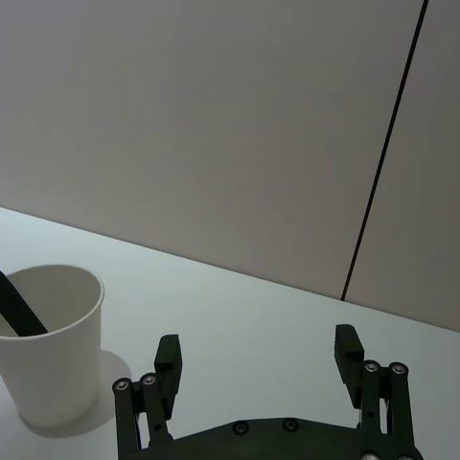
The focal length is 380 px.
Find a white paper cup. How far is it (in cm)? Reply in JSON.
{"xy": [50, 371], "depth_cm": 26.5}
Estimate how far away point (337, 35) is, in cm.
36.5
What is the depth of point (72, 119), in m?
0.502
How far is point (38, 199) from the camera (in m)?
0.585
